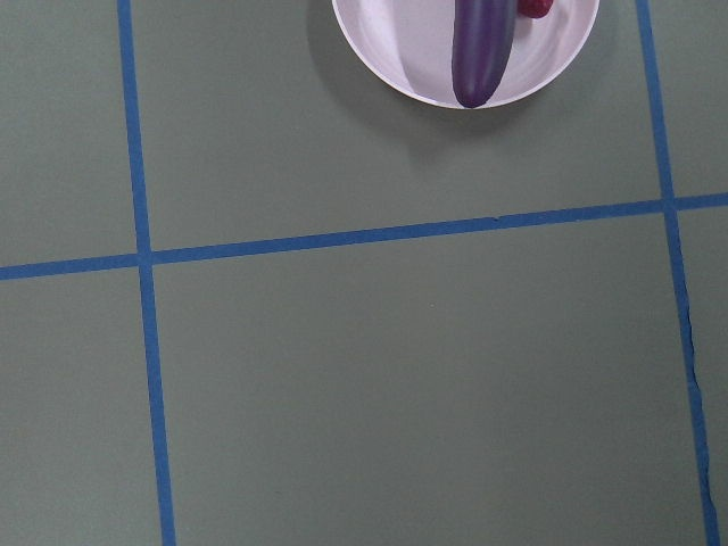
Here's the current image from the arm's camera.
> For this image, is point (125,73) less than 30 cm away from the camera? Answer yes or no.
no
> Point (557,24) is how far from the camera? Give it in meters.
Roughly 0.403 m.
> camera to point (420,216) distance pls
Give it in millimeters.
It's about 405 mm away.
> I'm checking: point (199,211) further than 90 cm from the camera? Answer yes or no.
no
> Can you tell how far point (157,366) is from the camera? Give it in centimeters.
Roughly 39.9 cm.
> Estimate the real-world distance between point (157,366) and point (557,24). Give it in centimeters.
Estimated: 40.1 cm.
